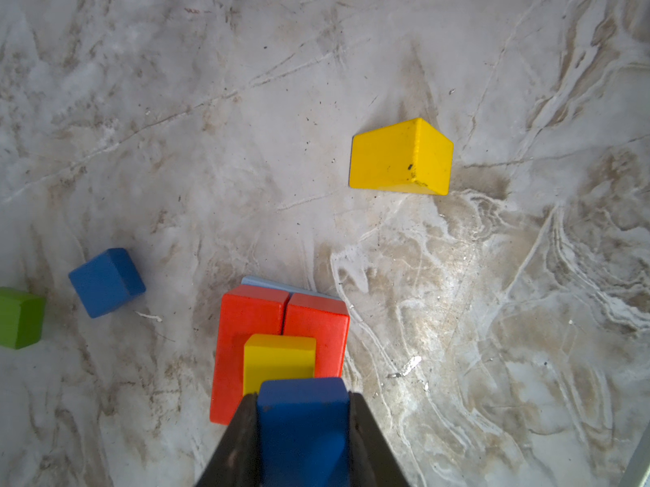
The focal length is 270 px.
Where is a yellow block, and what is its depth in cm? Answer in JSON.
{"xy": [278, 362], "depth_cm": 11.4}
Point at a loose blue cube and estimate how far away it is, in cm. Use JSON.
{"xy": [107, 281], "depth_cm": 16.3}
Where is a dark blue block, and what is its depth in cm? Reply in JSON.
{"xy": [304, 425], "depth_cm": 8.6}
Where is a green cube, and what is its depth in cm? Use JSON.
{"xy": [8, 317], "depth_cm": 16.9}
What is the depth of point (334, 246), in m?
0.169
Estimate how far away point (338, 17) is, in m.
0.160
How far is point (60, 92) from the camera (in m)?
0.173
